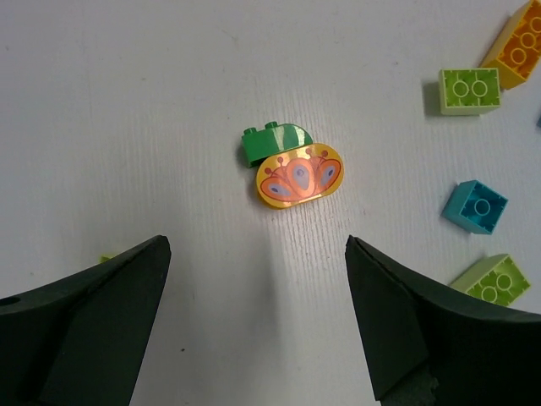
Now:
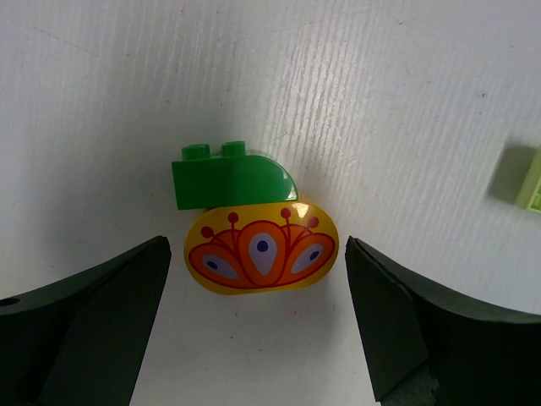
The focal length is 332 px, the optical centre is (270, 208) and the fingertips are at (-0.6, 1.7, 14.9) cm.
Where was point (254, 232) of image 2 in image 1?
[293, 165]
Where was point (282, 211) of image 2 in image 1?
[306, 150]
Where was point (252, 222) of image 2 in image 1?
[291, 159]
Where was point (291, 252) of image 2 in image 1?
[317, 173]
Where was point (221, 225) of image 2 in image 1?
[275, 165]
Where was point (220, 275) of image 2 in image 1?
[280, 195]
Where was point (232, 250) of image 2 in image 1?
[284, 178]
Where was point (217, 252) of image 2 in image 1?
[276, 181]
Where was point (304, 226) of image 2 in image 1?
[320, 156]
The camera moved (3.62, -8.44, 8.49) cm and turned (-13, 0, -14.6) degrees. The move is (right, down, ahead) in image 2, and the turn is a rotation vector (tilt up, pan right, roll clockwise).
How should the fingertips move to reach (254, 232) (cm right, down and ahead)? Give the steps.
Same point in image 1: (293, 165)
Lens distortion: small
Corrected for the turn = (293, 165) rotated by (13, 0, 14.6) degrees = (315, 93)
Shift in y = 93 - 232 = -139 px
Pixels from centre = 93 - 208 = -115 px
Depth = (focal length * move down - pixels from centre * move ahead) / shift = (332 * (-8.44) - (-115) * 8.49) / (-139) = (-2802.08 - (-976.35)) / (-139) = -1825.73 / (-139) = 13.1 cm
Right of the camera = (x - centre x) * depth / focal length = (254 - 270) * 13.1 / 332 = -0.6 cm
Down from the camera = (y - centre y) * depth / focal length = (232 - 208) * 13.1 / 332 = 0.9 cm
Offset = (right, down, depth) - fingertips = (-0.6, 0.9, 13.1) - (-0.6, 1.7, 14.9) = (0.0, -0.8, -1.8) cm
Between the fingers? no
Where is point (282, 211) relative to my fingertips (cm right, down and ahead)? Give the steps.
Same point in image 1: (306, 150)
Lens distortion: small
Corrected for the turn = (306, 150) rotated by (13, 0, 14.6) degrees = (333, 81)
Shift in y = 81 - 211 = -130 px
Pixels from centre = 81 - 208 = -127 px
Depth = (focal length * move down - pixels from centre * move ahead) / shift = (332 * (-8.44) - (-127) * 8.49) / (-130) = (-2802.08 - (-1078.23)) / (-130) = -1723.85 / (-130) = 13.3 cm
Right of the camera = (x - centre x) * depth / focal length = (282 - 270) * 13.3 / 332 = 0.5 cm
Down from the camera = (y - centre y) * depth / focal length = (211 - 208) * 13.3 / 332 = 0.1 cm
Offset = (right, down, depth) - fingertips = (0.5, 0.1, 13.3) - (-0.6, 1.7, 14.9) = (1.1, -1.6, -1.6) cm
Between the fingers? no
